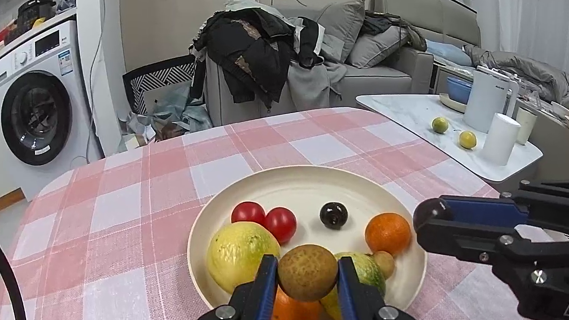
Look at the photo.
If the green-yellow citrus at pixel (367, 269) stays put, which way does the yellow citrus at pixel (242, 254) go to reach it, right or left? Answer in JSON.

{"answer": "right"}

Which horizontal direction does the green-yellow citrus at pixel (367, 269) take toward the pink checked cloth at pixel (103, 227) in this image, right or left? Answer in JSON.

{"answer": "left"}

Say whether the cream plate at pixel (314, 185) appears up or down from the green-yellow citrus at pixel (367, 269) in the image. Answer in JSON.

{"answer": "up"}

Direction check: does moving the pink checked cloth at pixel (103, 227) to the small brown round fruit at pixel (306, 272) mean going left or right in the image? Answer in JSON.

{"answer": "right"}

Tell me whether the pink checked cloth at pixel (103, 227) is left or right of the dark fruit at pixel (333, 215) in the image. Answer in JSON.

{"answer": "left"}

